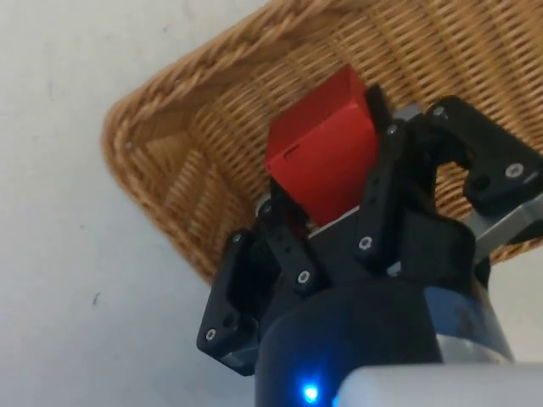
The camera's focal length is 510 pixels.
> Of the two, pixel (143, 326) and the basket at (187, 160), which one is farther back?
I'd go with pixel (143, 326).
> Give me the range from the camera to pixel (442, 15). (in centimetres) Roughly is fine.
28 centimetres or so.
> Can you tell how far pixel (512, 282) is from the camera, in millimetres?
Approximately 394 millimetres.
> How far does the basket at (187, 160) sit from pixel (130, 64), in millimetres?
Straight line: 65 millimetres.
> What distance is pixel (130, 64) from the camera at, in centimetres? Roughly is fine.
Roughly 31 centimetres from the viewpoint.
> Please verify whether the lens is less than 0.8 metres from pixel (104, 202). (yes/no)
yes
